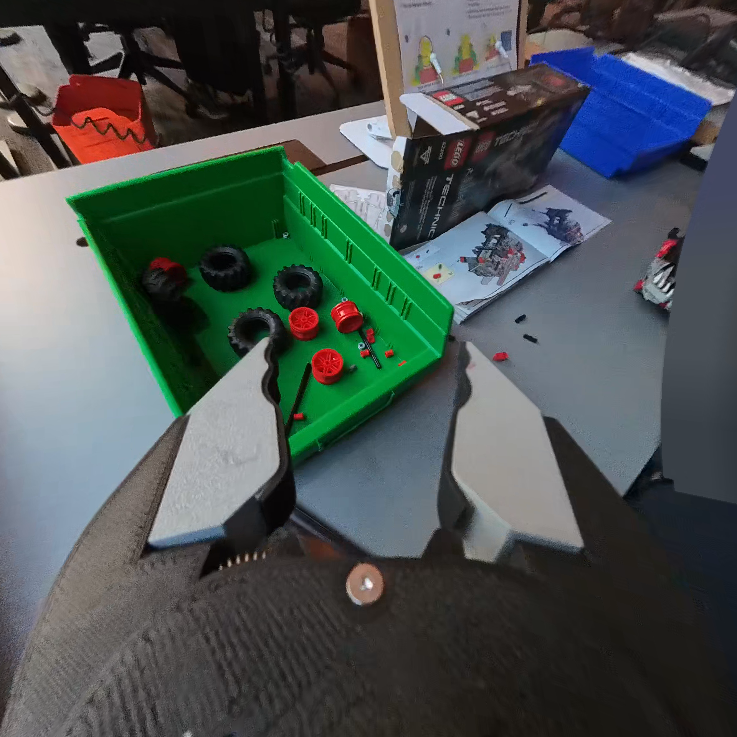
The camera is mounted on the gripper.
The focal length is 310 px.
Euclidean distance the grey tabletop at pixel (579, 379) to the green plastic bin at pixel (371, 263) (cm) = 27.1
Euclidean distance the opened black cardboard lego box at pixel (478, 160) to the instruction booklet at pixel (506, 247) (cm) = 11.8
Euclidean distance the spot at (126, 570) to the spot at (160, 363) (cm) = 18.4
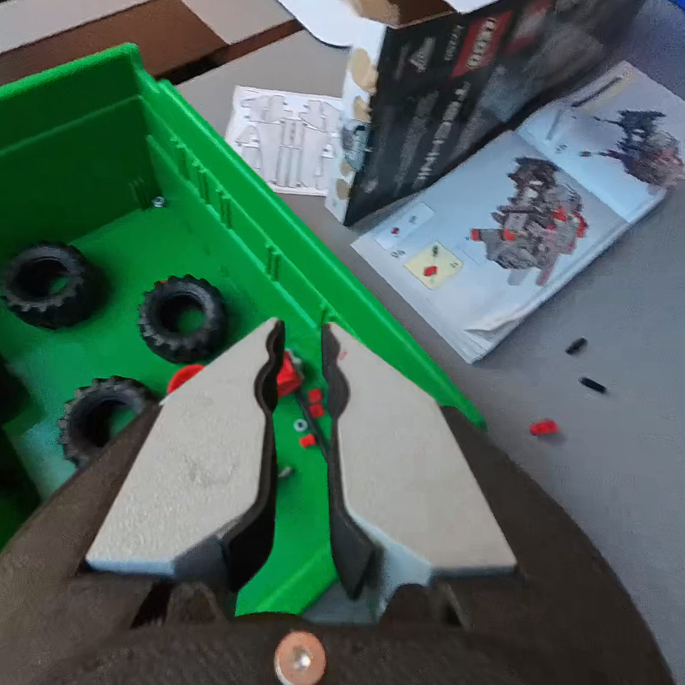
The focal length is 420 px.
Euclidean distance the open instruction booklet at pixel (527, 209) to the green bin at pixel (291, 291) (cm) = 21.9
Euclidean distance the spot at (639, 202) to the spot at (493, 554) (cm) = 40.9
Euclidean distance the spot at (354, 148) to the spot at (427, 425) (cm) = 23.8
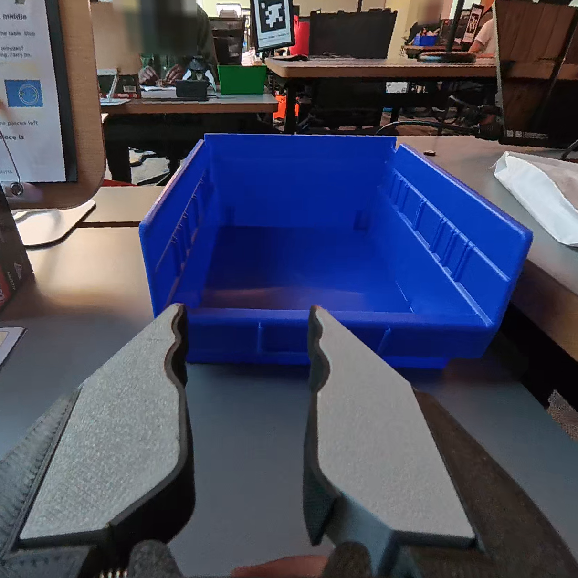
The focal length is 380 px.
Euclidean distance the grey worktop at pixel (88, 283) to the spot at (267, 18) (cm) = 265.3
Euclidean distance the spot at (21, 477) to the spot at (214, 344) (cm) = 17.4
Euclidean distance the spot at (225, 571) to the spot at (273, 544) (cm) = 2.4
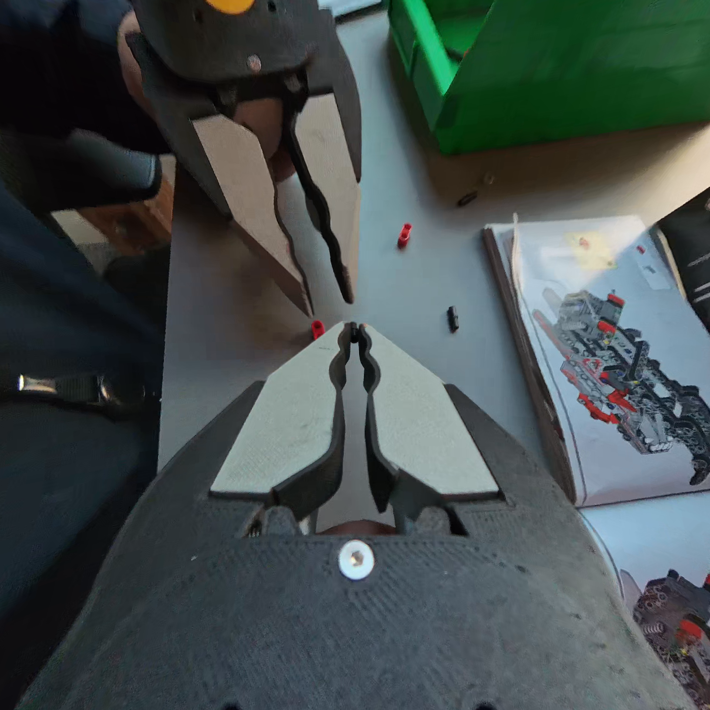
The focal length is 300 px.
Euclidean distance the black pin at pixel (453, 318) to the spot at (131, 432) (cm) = 21.9
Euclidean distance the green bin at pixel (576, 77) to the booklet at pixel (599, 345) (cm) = 18.4
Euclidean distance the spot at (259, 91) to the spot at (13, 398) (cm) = 18.7
